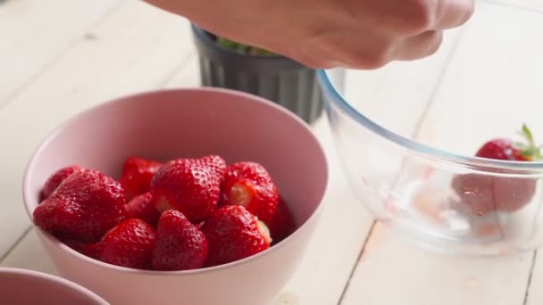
The width of the strawberry with green leaves @ [497, 185] is four centimetres.
The red strawberry @ [82, 207] is roughly three centimetres across.
The longest visible dimension of the dark grey bowl @ [259, 76] is eight centimetres.
